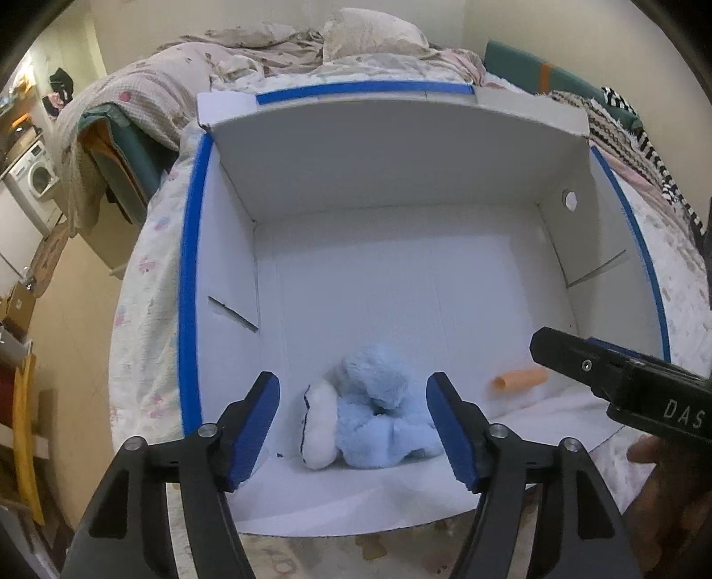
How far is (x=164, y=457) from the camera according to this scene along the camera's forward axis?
60 millimetres

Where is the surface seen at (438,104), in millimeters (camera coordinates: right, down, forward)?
(57, -129, 153)

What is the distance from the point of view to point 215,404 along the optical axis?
115mm

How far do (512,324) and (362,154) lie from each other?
0.200 metres

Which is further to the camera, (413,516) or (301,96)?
(301,96)

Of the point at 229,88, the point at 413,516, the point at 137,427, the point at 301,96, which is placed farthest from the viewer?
the point at 229,88

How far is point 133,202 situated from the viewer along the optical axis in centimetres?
35.8

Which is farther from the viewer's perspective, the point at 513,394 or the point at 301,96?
the point at 301,96

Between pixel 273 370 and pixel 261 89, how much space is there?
84.9 cm

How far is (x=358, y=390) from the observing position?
0.582 feet

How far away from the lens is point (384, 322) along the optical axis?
0.741 feet

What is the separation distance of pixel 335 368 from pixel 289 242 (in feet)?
0.398

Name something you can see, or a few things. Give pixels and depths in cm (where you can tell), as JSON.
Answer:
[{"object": "orange soft cylinder", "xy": [520, 379], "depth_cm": 20.3}, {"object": "pillow", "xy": [373, 35]}, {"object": "washing machine", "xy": [37, 177]}]

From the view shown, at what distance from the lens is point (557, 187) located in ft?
0.765

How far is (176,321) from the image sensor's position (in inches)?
9.38

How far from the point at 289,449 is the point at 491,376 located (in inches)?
7.13

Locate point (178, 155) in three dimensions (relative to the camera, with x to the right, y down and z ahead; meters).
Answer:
(-0.341, -0.263, 0.404)

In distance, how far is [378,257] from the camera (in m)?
0.246
